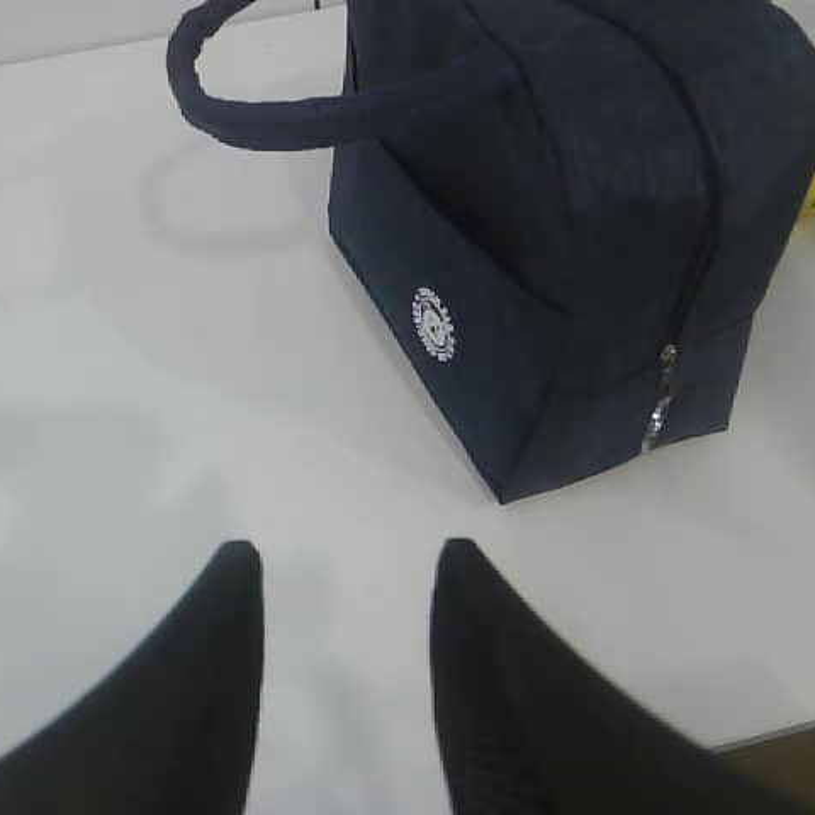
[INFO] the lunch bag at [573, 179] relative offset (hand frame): right by 7.4 cm, up by 4.0 cm and forward by 17.4 cm
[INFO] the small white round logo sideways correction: right by 4.3 cm
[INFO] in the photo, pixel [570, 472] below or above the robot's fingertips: above
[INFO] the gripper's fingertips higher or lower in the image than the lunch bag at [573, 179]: lower
